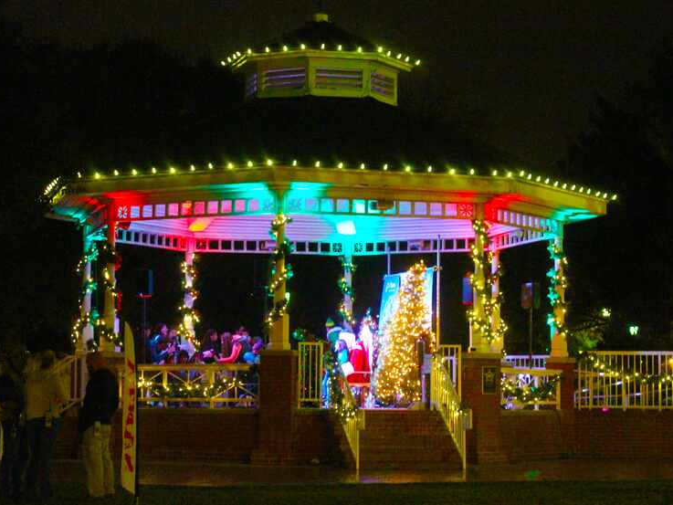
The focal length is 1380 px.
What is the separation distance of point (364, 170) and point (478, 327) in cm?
318

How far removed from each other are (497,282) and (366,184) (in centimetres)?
376

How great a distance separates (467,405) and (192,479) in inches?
205

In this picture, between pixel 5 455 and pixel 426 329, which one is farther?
pixel 426 329

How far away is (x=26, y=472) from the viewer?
1607cm

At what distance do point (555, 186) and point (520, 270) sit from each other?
784 inches

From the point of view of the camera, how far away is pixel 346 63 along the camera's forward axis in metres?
26.0

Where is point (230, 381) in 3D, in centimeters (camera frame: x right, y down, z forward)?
(-171, 208, 2235)

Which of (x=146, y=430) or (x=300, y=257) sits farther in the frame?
(x=300, y=257)

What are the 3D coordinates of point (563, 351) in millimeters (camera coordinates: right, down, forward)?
(4077, 1768, 24785)

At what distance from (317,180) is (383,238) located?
7.15 metres

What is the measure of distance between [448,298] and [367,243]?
1529 centimetres

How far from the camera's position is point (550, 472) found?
68.1ft

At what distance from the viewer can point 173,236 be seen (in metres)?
28.3

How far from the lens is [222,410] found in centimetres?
2202

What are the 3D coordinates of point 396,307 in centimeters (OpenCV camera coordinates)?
(110, 100, 2526)

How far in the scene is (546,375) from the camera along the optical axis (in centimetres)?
2435

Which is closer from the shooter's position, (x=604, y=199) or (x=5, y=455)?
(x=5, y=455)

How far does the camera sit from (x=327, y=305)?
4113 cm

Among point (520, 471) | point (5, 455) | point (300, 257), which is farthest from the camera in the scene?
point (300, 257)

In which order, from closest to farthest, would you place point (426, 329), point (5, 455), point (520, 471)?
point (5, 455)
point (520, 471)
point (426, 329)

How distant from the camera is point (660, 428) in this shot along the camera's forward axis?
2472 centimetres

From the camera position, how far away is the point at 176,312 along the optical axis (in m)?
41.7
